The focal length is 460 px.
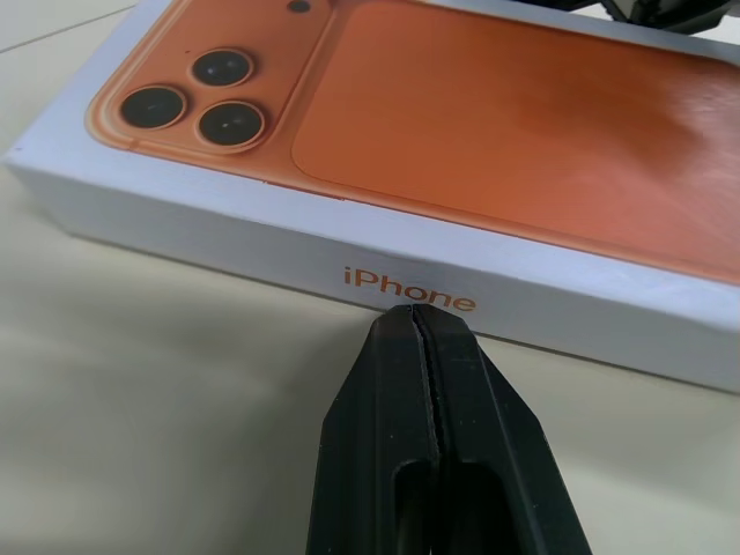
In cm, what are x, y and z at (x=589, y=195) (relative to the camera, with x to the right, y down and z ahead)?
(4.5, -1.7, 9.3)

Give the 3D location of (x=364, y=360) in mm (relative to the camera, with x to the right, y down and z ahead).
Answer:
(-1, 13, 72)

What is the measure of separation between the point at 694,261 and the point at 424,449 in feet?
0.219

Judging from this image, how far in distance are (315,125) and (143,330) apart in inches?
2.34

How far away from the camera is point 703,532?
8.7cm

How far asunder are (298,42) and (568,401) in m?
0.106

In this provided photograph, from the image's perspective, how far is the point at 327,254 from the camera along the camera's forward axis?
9.0 cm

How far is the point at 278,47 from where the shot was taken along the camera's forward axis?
4.43 inches

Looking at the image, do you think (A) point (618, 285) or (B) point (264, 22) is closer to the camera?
(A) point (618, 285)

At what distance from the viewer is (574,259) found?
0.085 meters

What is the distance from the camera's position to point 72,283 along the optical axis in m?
0.108

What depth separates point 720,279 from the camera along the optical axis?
8.4 cm

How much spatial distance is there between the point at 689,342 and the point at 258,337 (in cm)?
8.8

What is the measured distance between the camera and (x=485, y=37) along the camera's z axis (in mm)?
119

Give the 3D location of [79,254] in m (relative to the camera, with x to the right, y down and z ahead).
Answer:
(-0.073, -0.006, 0.114)

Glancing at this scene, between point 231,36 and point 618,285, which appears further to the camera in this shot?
point 231,36

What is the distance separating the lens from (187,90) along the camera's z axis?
0.340 feet

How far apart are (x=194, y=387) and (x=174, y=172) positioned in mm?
44

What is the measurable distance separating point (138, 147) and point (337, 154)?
41 mm

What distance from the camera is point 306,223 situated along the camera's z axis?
0.281 ft
